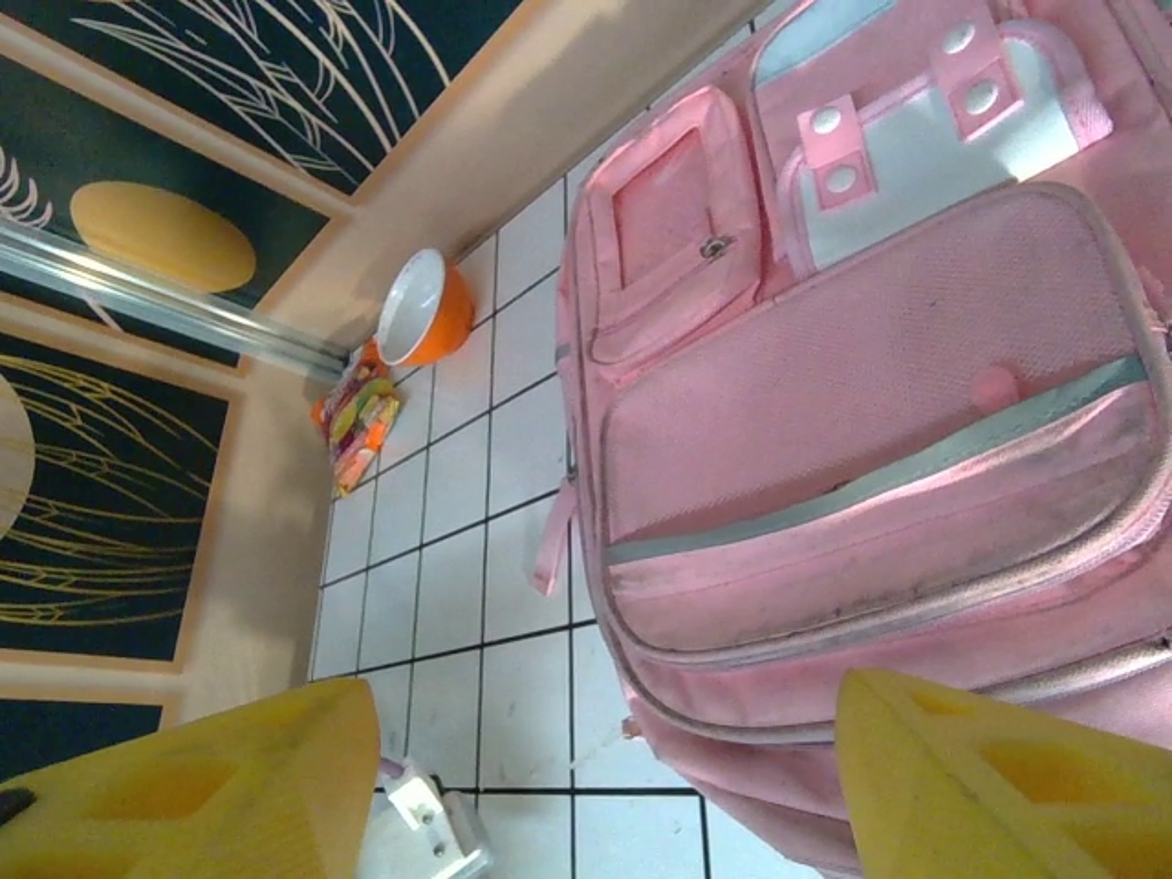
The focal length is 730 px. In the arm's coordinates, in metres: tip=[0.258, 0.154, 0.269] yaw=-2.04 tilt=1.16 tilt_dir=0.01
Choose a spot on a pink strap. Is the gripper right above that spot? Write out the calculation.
Pink strap: pixel (555, 535)
Spot straight below the gripper: (1060, 766)
Offset right in the image ≈ -0.298 m
Offset up in the image ≈ 0.173 m
Image right, in the arm's axes = (cos(yaw), sin(yaw)) = (cos(-2.04), sin(-2.04)) = (-0.452, -0.892)
Image up, in the arm's axes = (-sin(yaw), cos(yaw)) = (0.892, -0.452)
Move = offset right × image right + offset up × image up = -0.298 × (-0.452, -0.892) + 0.173 × (0.892, -0.452) = (0.289, 0.188) m
Target = tip + move = (0.258, 0.154) + (0.289, 0.188) = (0.547, 0.342) m
Length of the move = √(0.289² + 0.188²) = 0.345 m
Lined up (within 0.02 m)? 0.345 ≥ 0.02, so no
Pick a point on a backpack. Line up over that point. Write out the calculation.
Backpack: pixel (865, 367)
Spot straight below the gripper: (1060, 766)
Offset right in the image ≈ -0.028 m
Offset up in the image ≈ 0.147 m
Image right, in the arm's axes = (cos(yaw), sin(yaw)) = (cos(-2.04), sin(-2.04)) = (-0.452, -0.892)
Image up, in the arm's axes = (-sin(yaw), cos(yaw)) = (0.892, -0.452)
Move = offset right × image right + offset up × image up = -0.028 × (-0.452, -0.892) + 0.147 × (0.892, -0.452) = (0.144, -0.041) m
Target = tip + move = (0.258, 0.154) + (0.144, -0.041) = (0.402, 0.113) m
Length of the move = √(0.144² + (-0.041)²) = 0.150 m
Lined up before the move (within 0.02 m)? 0.150 ≥ 0.02, so no
